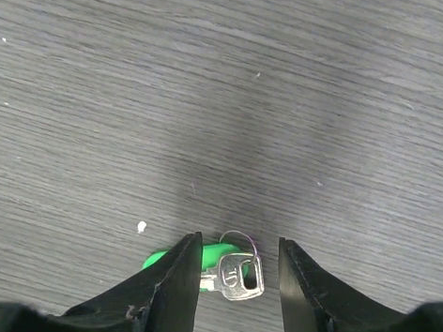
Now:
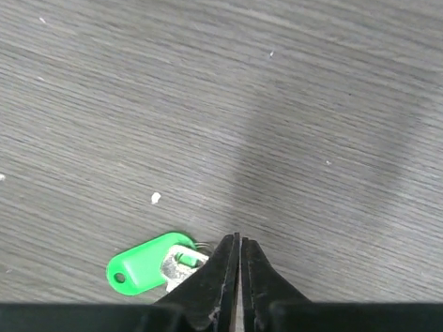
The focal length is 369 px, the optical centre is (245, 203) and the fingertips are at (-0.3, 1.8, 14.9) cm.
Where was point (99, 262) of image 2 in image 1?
[84, 295]
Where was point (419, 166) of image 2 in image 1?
[408, 184]
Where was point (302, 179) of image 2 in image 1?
[294, 202]
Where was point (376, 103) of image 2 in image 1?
[365, 123]
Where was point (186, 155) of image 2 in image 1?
[172, 181]
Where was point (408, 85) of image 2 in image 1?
[396, 105]
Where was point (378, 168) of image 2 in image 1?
[368, 187]
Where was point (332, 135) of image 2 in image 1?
[323, 156]
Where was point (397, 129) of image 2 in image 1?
[386, 149]
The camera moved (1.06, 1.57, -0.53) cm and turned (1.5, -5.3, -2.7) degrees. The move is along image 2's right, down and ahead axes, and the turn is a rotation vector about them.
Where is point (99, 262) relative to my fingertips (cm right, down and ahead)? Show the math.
Same point in image 1: (84, 295)
Lens distortion: small
Corrected for the turn = (84, 295) rotated by (-1.5, 5.3, 2.7) degrees = (118, 295)
Disparity in y = 295 − 262 = 33 px
Pixels from centre = 295 − 203 = 92 px
Depth = (focal length × move down − pixels from centre × move ahead) / disparity = (369 × 1.57 − 92 × (-0.53)) / 33 = (579.33 − (-48.76)) / 33 = 628.09 / 33 = 19.0 cm
Right of the camera = (x − centre x) × depth / focal length = (99 − 245) × 19.0 / 369 = -7.5 cm
Down from the camera = (y − centre y) × depth / focal length = (262 − 203) × 19.0 / 369 = 3.0 cm
Offset = (right, down, depth) − fingertips = (-7.5, 3.0, 19.0) − (-0.3, 1.8, 14.9) = (-7.2, 1.2, 4.1) cm
Would the fingertips close on that exact spot? no
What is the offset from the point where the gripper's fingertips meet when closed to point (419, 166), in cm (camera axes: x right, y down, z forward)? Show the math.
Same point in image 1: (408, 184)
Lens distortion: small
Corrected for the turn = (408, 184) rotated by (-1.5, 5.3, 2.7) degrees = (451, 202)
Disparity in y = 202 − 166 = 36 px
Pixels from centre = 202 − 203 = -1 px
Depth = (focal length × move down − pixels from centre × move ahead) / disparity = (369 × 1.57 − (-1) × (-0.53)) / 36 = (579.33 − 0.53) / 36 = 578.8 / 36 = 16.1 cm
Right of the camera = (x − centre x) × depth / focal length = (419 − 245) × 16.1 / 369 = 7.6 cm
Down from the camera = (y − centre y) × depth / focal length = (166 − 203) × 16.1 / 369 = -1.6 cm
Offset = (right, down, depth) − fingertips = (7.6, -1.6, 16.1) − (-0.3, 1.8, 14.9) = (7.9, -3.4, 1.2) cm
Would the fingertips close on that exact spot? no
